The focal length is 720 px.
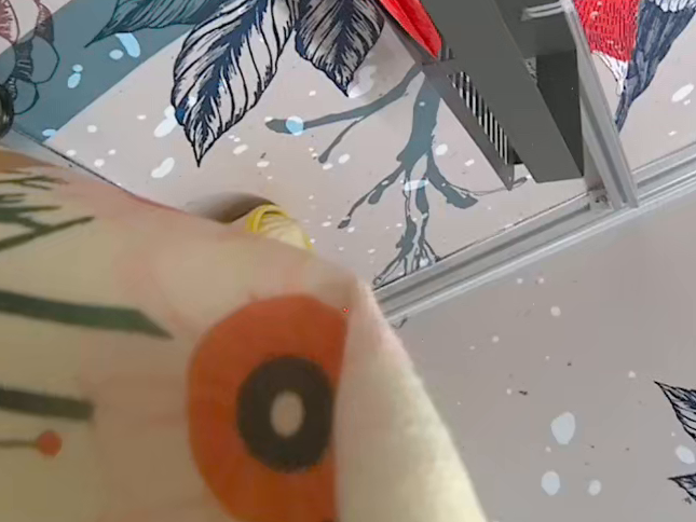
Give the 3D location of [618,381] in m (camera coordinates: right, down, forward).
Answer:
(0.331, 0.129, 0.916)

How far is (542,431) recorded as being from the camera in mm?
947

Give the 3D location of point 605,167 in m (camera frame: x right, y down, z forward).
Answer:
(0.307, -0.108, 0.854)

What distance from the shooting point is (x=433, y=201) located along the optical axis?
91.1cm

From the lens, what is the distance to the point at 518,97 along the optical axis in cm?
45.5

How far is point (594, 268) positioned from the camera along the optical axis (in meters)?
0.97

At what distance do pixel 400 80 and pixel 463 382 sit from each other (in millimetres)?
459

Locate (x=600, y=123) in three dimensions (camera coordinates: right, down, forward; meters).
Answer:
(0.263, -0.137, 0.741)

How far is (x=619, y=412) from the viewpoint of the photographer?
908 mm

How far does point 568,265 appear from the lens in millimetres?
987

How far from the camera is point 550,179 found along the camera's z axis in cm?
56.4

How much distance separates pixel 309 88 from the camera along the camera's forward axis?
67.1 cm

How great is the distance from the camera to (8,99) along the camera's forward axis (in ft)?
1.68
